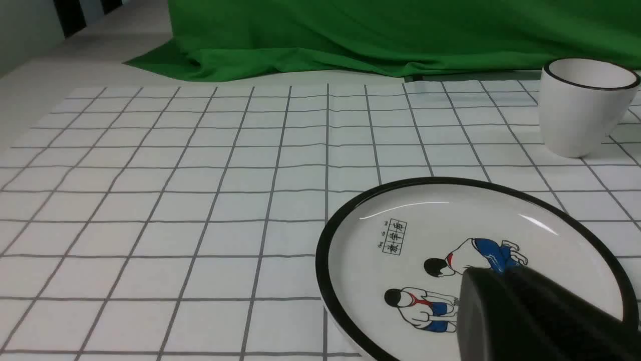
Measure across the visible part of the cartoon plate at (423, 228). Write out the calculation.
True size: about 18.9 cm
Opposite edges: (320, 289), (599, 240)
Size in the image = sqrt((599 - 320)^2 + (289 - 240)^2) = 283 px
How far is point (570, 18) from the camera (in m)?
0.566
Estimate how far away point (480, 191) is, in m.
0.350
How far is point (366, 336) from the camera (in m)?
0.243
